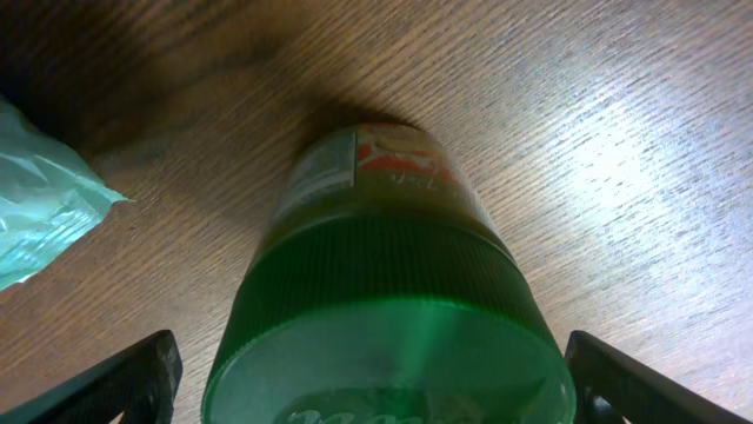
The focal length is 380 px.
Operator: From this vantage point, how far off is the green-white packet at pixel <55, 198>? Write numbers in words.
Robot: four inches
Operator: Shift needed to aim at the green-white packet at pixel <55, 198>, excluding any forward motion? Write numbers in words.
Robot: left four inches, then up one inch
